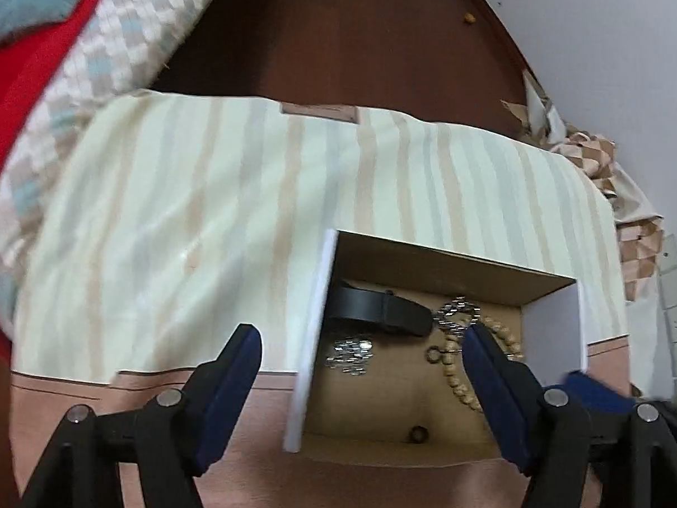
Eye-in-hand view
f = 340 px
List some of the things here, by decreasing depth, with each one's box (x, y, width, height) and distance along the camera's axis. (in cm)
- brown checkered cloth: [549, 131, 115, 170]; 58.8 cm
- silver metal chain: [433, 296, 49, 42]; 24.7 cm
- beige bead bracelet: [427, 316, 97, 96]; 24.5 cm
- striped cloth: [13, 91, 613, 292]; 23.1 cm
- silver metal chain: [325, 337, 48, 39]; 22.2 cm
- open cardboard box: [284, 230, 303, 237]; 21.4 cm
- dark ring: [409, 426, 20, 18]; 20.6 cm
- black wristband: [324, 281, 110, 56]; 19.0 cm

